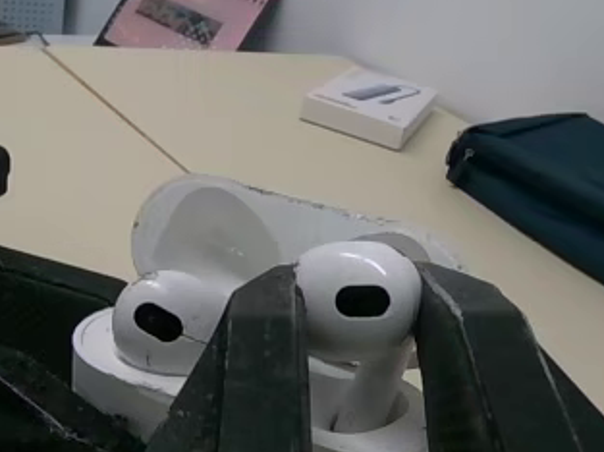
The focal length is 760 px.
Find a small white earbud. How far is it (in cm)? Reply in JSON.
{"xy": [166, 315], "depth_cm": 10.5}
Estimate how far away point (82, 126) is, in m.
0.571
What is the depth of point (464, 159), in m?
0.622
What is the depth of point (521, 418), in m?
0.066
